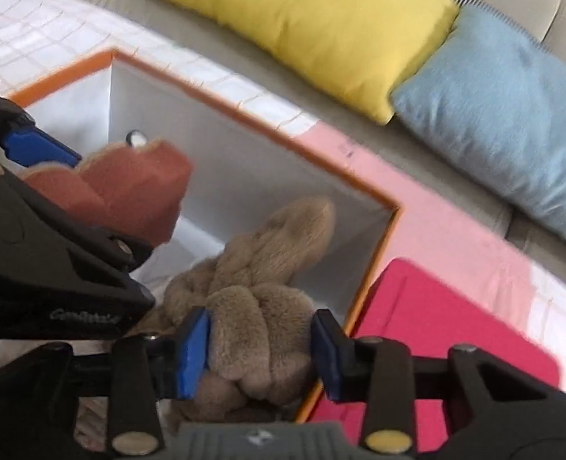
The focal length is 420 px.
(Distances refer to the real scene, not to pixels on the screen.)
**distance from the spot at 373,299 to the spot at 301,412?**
about 2.7 in

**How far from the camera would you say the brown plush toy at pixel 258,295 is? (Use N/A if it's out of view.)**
about 5.5 in

